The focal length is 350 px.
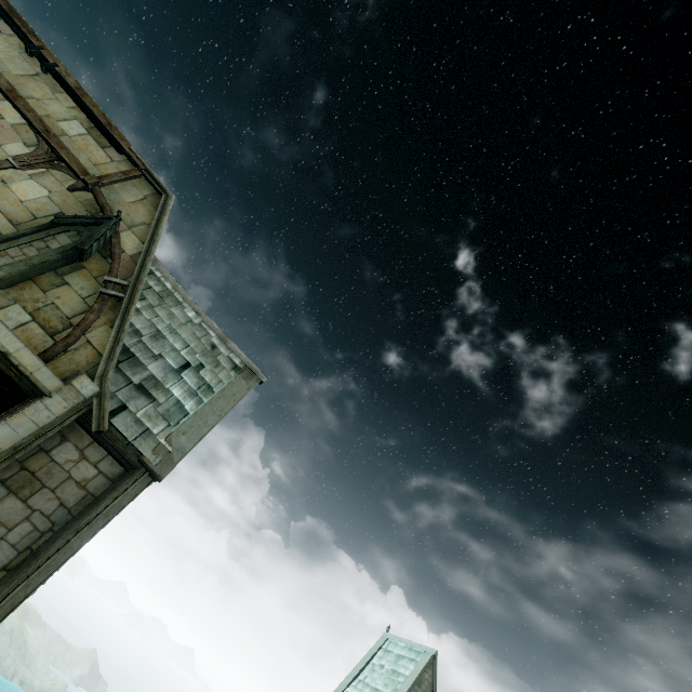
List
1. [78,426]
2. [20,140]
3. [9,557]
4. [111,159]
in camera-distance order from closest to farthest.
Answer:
[9,557] < [78,426] < [20,140] < [111,159]

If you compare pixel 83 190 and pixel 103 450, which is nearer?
pixel 103 450

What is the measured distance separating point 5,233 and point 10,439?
201 inches

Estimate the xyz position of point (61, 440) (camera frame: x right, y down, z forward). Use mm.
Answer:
(-6478, 2151, 7867)

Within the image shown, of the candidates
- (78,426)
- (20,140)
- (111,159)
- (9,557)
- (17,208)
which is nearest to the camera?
(9,557)

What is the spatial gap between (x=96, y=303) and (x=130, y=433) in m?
3.46

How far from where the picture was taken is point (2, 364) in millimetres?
7414

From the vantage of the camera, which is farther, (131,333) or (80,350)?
(131,333)

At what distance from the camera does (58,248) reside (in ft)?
28.2

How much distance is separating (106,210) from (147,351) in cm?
421

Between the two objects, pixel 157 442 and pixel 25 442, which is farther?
pixel 157 442

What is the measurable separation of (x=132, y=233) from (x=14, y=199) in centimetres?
258

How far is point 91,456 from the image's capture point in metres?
8.08

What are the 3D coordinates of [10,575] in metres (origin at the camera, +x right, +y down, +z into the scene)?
(-6.44, 4.41, 6.64)

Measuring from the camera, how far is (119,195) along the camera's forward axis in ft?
34.5

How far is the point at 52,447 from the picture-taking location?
25.4ft

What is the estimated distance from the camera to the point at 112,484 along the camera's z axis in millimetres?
8102

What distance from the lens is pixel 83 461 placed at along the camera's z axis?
7.98 metres

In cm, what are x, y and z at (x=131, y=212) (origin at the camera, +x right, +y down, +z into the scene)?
(-654, -407, 1055)

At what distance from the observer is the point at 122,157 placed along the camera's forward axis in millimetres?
11039

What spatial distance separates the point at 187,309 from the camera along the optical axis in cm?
1254

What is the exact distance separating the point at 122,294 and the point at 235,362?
4.52 m

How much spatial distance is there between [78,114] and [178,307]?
644 centimetres
